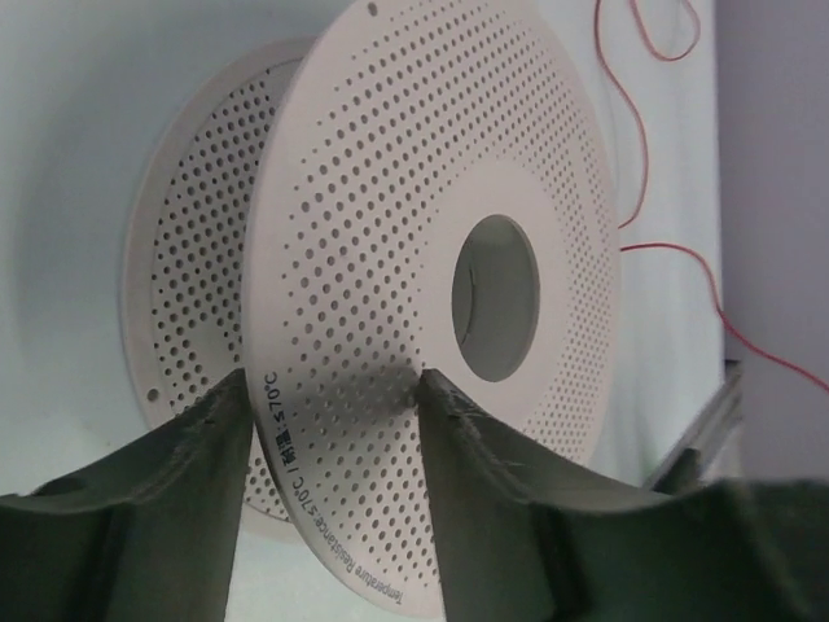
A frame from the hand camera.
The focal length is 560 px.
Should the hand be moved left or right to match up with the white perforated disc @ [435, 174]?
Right
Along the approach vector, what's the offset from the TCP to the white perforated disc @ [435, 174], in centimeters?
4.8 centimeters
